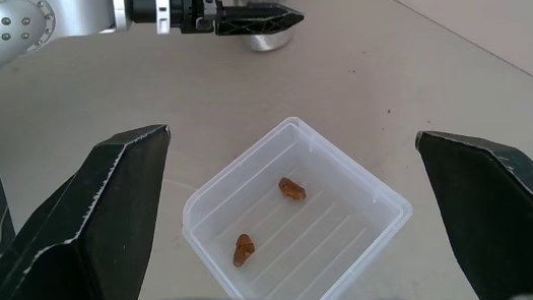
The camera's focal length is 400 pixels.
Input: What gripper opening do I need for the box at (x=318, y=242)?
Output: 10.4 centimetres
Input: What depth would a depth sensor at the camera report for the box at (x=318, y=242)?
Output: 26.8 centimetres
